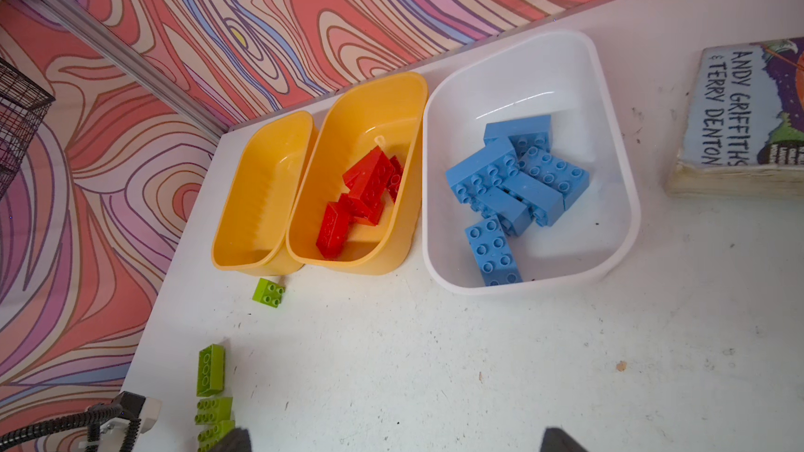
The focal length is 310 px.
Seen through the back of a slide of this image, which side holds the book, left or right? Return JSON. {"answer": "left"}
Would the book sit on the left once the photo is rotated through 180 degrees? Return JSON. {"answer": "yes"}
